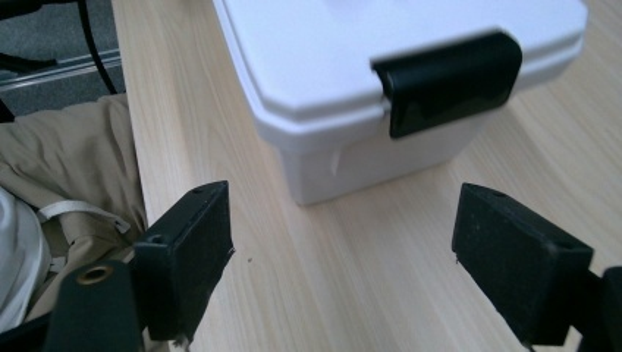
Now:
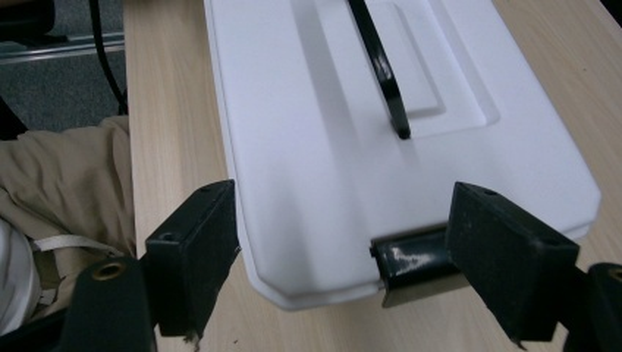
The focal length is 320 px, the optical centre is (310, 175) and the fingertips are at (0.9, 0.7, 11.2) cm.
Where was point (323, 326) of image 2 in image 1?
[336, 235]
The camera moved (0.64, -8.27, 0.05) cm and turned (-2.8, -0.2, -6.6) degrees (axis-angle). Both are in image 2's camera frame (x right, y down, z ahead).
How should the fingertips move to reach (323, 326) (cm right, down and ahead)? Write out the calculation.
Match in image 1: (336, 235)
Lens distortion: small
Without the rotation = (336, 235) rotated by (2.8, 0.2, 6.6) degrees = (331, 222)
Shift in y = 222 - 326 = -104 px
Pixels from centre = 222 - 175 = 47 px
Depth = (focal length * move down - pixels from centre * move ahead) / shift = (320 * (-8.27) - 47 * 0.05) / (-104) = (-2646.4 - 2.35) / (-104) = -2648.75 / (-104) = 25.5 cm
Right of the camera = (x - centre x) * depth / focal length = (323 - 310) * 25.5 / 320 = 1.0 cm
Down from the camera = (y - centre y) * depth / focal length = (326 - 175) * 25.5 / 320 = 12.0 cm
From the fingertips = (right, down, depth) - fingertips = (1.0, 12.0, 25.5) - (0.9, 0.7, 11.2) = (0.1, 11.3, 14.3) cm
If I closed now, would that point be between the fingertips? no
